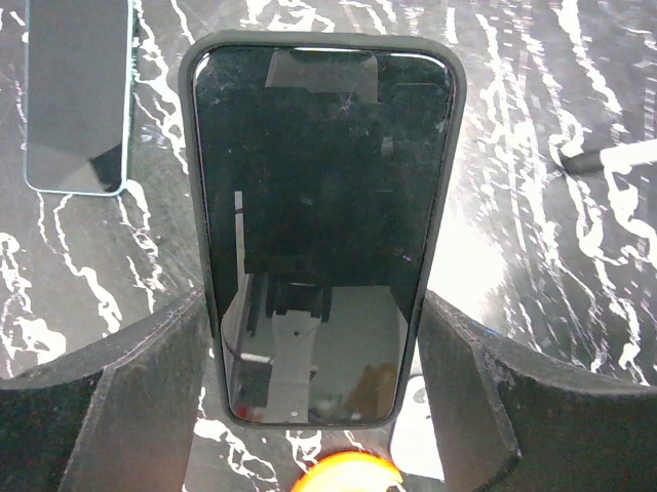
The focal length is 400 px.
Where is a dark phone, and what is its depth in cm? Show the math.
Location: (78, 72)
Opposite edges: (27, 94), (131, 98)
Size in pixels = sqrt((131 - 27)**2 + (98 - 94)**2) = 104 px
True size ~ 7.5 cm
Depth = focal length * true size / size in pixels = 400 * 7.5 / 104 = 28.8 cm
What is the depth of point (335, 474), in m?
0.306
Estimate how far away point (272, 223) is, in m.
0.118
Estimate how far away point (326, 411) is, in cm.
15.4
